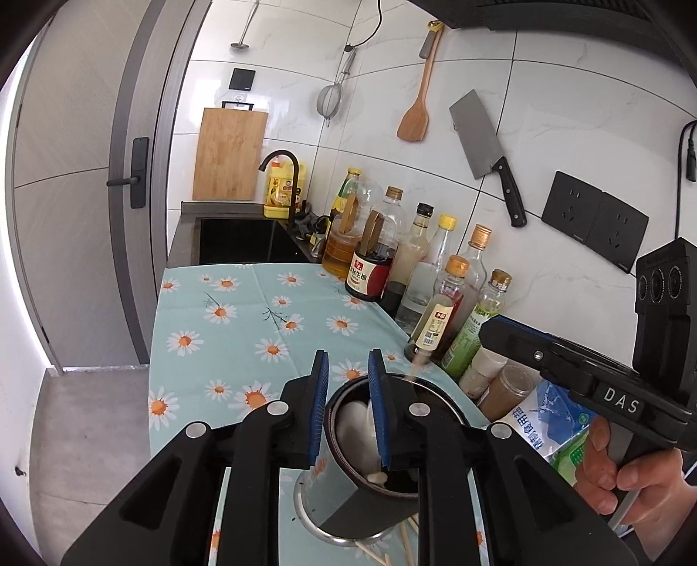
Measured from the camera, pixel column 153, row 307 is 101.1cm away.
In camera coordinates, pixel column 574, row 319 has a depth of 29.9cm.
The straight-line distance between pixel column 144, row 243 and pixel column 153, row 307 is 32.0cm.
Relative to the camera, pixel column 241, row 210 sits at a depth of 96.8cm.
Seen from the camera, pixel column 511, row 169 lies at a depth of 36.8cm.
